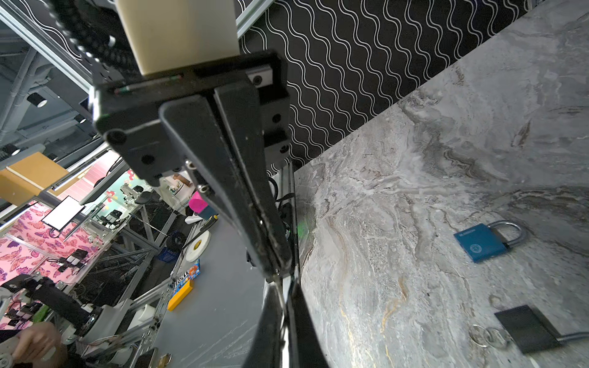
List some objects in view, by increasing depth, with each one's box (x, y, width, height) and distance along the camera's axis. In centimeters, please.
1. metal key ring: [469, 324, 22, 24], 21.6 cm
2. blue padlock: [454, 220, 73, 43], 24.8 cm
3. yellow plastic object: [167, 280, 27, 31], 60.7 cm
4. white tape roll: [185, 231, 26, 31], 75.4 cm

